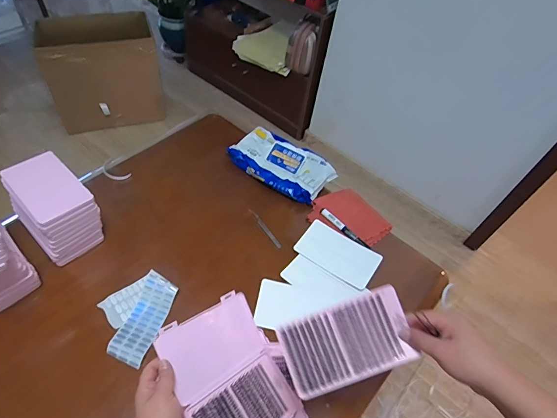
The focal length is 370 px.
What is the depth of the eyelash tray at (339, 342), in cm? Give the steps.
Edges: (286, 364), (406, 318)
Physical size across the view: about 17.6 cm
Size in pixels = sqrt((406 - 286)^2 + (364 - 318)^2) = 129 px
Depth = focal length * physical size / size in pixels = 370 * 17.6 / 129 = 50.5 cm
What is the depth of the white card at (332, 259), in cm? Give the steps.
Edges: (303, 235), (373, 274)
Physical size across the view: about 17.8 cm
Size in pixels = sqrt((373 - 303)^2 + (274 - 235)^2) = 80 px
Depth = focal length * physical size / size in pixels = 370 * 17.8 / 80 = 82.3 cm
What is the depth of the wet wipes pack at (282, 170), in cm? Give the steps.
Edges: (229, 146), (318, 195)
Physical size across the view: about 26.1 cm
Size in pixels = sqrt((318 - 229)^2 + (195 - 146)^2) = 102 px
Depth = focal length * physical size / size in pixels = 370 * 26.1 / 102 = 94.7 cm
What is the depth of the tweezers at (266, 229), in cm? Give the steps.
Edges: (249, 209), (280, 248)
Physical size across the view: about 11.6 cm
Size in pixels = sqrt((280 - 249)^2 + (248 - 209)^2) = 50 px
Depth = focal length * physical size / size in pixels = 370 * 11.6 / 50 = 85.8 cm
